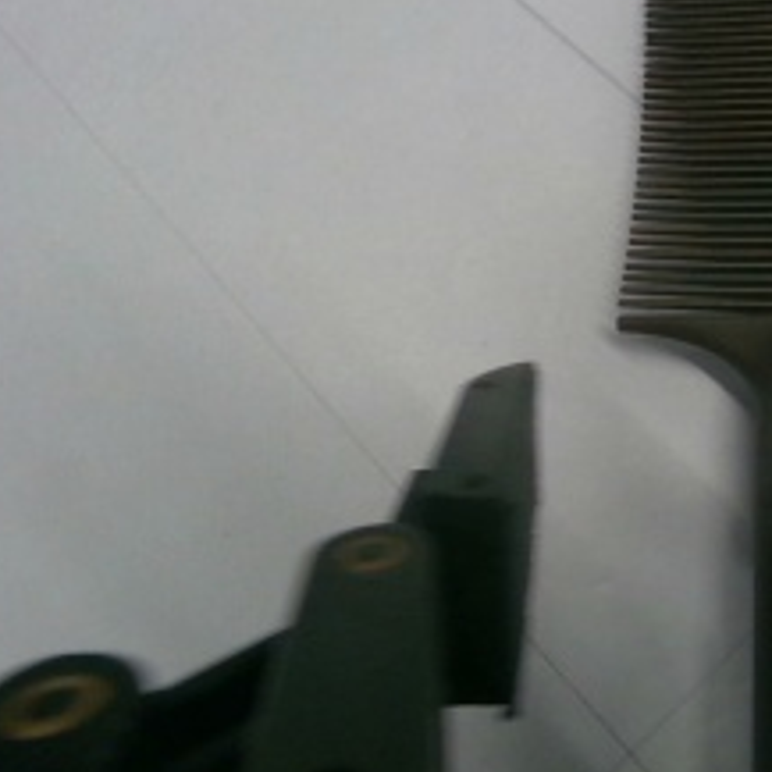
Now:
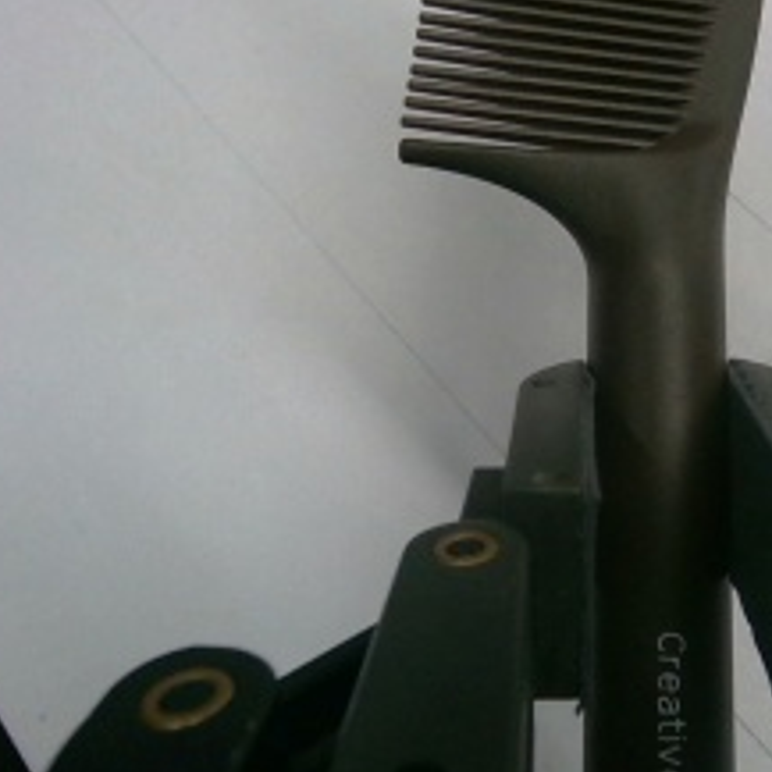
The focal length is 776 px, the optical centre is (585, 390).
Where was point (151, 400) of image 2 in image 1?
[125, 591]
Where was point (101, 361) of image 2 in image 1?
[66, 543]
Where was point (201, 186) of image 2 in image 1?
[158, 302]
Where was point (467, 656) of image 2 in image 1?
on the gripper
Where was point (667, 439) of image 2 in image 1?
moved
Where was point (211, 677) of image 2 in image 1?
on the gripper
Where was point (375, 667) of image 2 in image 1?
on the gripper
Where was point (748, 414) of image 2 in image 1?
on the gripper
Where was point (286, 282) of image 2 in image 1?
[265, 426]
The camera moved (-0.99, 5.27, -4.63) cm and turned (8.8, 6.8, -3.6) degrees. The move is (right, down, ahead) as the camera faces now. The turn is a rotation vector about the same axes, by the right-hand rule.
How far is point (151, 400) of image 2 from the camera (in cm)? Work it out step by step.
Same point in image 1: (125, 591)
Lens distortion: small
Without the rotation = (125, 591) rotated by (-8.8, -6.8, 3.6) degrees = (-58, 711)
Disparity in y = 711 - 400 = 311 px
Pixels from centre = 711 - 390 = 321 px
Depth = (focal length * move down - pixels from centre * move ahead) / disparity = (776 * 5.27 - 321 * (-4.63)) / 311 = (4089.52 - (-1486.23)) / 311 = 5575.75 / 311 = 17.9 cm
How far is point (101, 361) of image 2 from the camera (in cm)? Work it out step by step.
Same point in image 1: (66, 543)
Lens distortion: small
Without the rotation = (66, 543) rotated by (-8.8, -6.8, 3.6) degrees = (-121, 652)
Disparity in y = 652 - 361 = 291 px
Pixels from centre = 652 - 390 = 262 px
Depth = (focal length * move down - pixels from centre * move ahead) / disparity = (776 * 5.27 - 262 * (-4.63)) / 291 = (4089.52 - (-1213.06)) / 291 = 5302.58 / 291 = 18.2 cm
